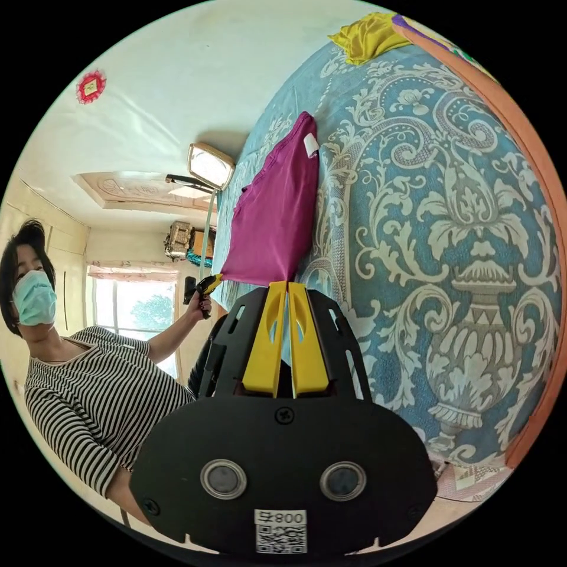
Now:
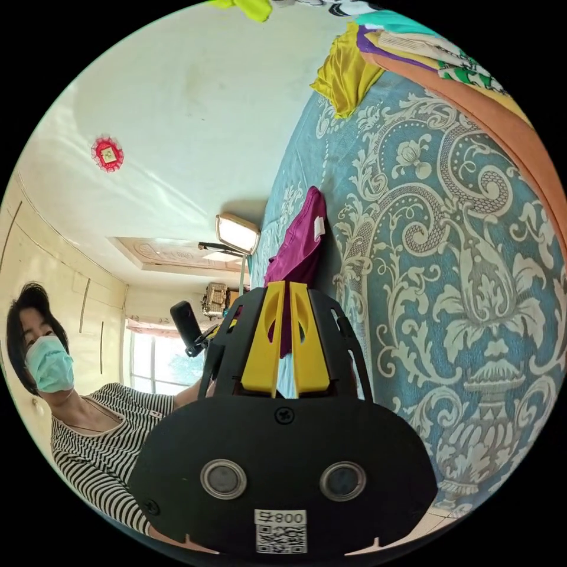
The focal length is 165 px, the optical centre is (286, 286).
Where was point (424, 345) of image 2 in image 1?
[407, 243]
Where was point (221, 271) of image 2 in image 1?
[188, 209]
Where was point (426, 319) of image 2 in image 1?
[410, 220]
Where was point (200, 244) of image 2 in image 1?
[168, 177]
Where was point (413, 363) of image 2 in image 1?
[395, 262]
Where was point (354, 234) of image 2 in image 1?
[342, 152]
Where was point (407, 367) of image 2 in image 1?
[388, 267]
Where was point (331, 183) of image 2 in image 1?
[325, 113]
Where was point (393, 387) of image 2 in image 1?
[372, 288]
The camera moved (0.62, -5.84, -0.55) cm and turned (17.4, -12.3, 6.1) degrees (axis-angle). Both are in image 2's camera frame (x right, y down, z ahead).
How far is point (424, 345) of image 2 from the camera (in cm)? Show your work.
Same point in image 1: (407, 243)
Lens distortion: too large to triangulate
Estimated depth ~ 9.4 cm
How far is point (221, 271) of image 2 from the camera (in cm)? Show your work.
Same point in image 1: (188, 209)
Lens distortion: too large to triangulate
Estimated depth ~ 240.4 cm
